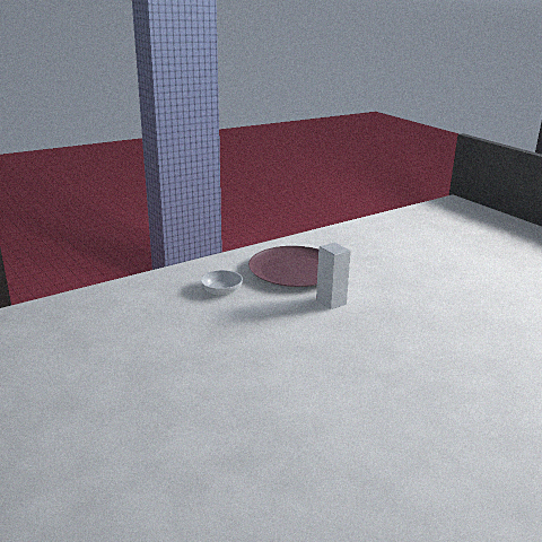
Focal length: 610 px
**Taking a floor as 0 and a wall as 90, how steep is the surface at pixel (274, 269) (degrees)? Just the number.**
0

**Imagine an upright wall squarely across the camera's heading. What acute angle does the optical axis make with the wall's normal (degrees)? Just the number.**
26

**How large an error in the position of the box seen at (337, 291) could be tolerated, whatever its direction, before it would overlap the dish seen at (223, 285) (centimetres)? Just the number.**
12

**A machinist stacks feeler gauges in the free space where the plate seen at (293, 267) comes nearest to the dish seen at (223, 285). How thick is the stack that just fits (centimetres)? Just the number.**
3

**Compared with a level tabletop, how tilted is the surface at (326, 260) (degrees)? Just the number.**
90

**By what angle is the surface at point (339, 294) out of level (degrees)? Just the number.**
90

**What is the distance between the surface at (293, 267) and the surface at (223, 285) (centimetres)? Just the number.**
14

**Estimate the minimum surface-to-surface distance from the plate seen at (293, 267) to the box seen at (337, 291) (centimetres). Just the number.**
2

